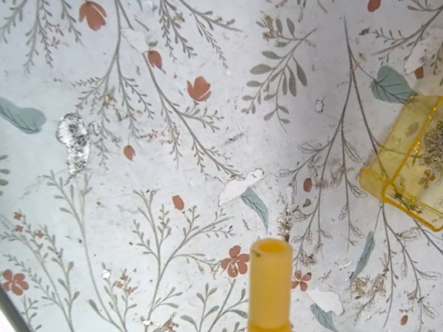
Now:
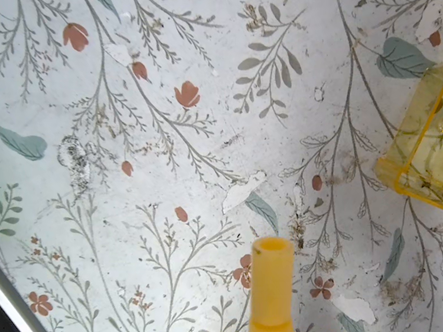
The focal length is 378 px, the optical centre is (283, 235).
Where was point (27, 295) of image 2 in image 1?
[1, 273]
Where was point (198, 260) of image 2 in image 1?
[189, 248]
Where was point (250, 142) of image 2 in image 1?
[253, 141]
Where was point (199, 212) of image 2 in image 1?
[196, 202]
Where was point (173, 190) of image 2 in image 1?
[173, 179]
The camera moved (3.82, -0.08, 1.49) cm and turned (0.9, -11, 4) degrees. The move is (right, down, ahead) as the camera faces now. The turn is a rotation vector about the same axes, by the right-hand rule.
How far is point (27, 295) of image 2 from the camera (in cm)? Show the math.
Match in image 1: (1, 273)
Lens distortion: small
With the camera's turn undone = (1, 273) rotated by (-0.9, 11, -4) degrees = (103, 290)
Shift in x = 103 - 27 = 76 px
Pixels from centre = 103 - 283 = -180 px
Depth = (focal length · move right - pixels from centre · move ahead) / shift = (378 · 3.82 - (-180) · 1.49) / 76 = (1443.96 - (-268.2)) / 76 = 1712.16 / 76 = 22.5 cm
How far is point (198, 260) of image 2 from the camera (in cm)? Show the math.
Match in image 1: (189, 248)
Lens distortion: small
With the camera's turn undone = (189, 248) rotated by (-0.9, 11, -4) degrees = (265, 257)
Shift in x = 265 - 198 = 67 px
Pixels from centre = 265 - 283 = -18 px
Depth = (focal length · move right - pixels from centre · move ahead) / shift = (378 · 3.82 - (-18) · 1.49) / 67 = (1443.96 - (-26.82)) / 67 = 1470.78 / 67 = 22.0 cm
